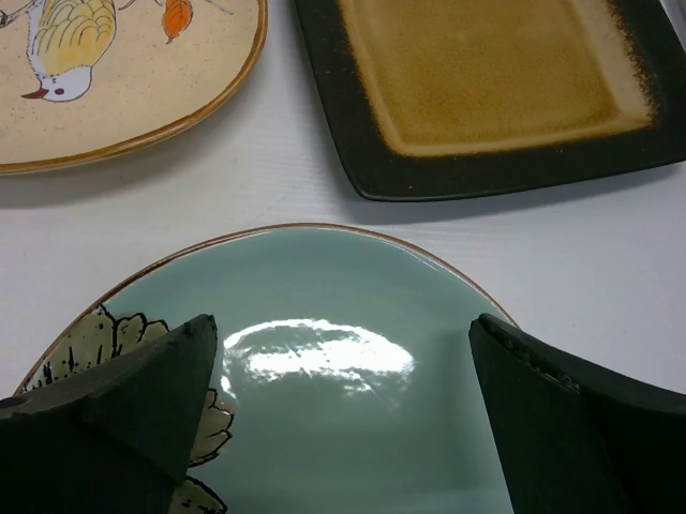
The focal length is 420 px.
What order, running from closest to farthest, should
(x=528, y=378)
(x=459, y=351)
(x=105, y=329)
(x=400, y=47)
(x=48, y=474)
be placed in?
1. (x=48, y=474)
2. (x=528, y=378)
3. (x=105, y=329)
4. (x=459, y=351)
5. (x=400, y=47)

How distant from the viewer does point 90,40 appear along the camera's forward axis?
203 mm

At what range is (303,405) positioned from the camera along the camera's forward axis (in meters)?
0.160

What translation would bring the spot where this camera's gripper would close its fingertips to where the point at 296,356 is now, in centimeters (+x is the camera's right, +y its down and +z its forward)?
(-1.8, 1.4, 1.4)

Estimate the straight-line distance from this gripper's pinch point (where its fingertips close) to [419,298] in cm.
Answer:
3.8

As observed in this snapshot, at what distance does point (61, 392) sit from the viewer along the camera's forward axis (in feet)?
0.270

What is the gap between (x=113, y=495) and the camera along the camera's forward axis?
0.273ft

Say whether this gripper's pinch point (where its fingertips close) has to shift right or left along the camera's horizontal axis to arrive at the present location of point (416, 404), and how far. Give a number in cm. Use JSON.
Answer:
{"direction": "right", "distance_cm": 2.8}

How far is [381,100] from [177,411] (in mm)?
156

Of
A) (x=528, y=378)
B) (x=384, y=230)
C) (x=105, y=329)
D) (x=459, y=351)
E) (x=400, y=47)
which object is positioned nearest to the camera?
(x=528, y=378)

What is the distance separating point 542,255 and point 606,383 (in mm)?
125

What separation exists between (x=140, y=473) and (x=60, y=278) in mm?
111

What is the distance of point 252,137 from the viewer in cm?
20.3

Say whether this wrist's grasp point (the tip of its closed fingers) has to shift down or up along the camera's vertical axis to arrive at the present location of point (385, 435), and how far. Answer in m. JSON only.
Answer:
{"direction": "down", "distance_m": 0.043}

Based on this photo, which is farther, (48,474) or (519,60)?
(519,60)

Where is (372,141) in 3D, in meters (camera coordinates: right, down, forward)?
(0.011, -0.051, 0.182)

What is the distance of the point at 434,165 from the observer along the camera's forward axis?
0.595 ft

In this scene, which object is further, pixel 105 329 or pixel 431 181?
pixel 431 181

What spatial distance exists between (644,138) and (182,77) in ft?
0.737

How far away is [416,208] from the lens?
20.1cm

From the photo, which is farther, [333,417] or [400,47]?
[400,47]

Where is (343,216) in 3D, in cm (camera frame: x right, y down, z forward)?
(-0.2, -2.0, 19.5)

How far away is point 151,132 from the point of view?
0.535ft

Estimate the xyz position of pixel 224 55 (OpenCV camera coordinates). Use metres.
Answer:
(-0.058, -0.096, 0.195)

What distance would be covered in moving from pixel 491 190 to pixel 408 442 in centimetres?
10.8

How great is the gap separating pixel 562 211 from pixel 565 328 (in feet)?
0.196

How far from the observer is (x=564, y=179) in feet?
0.617
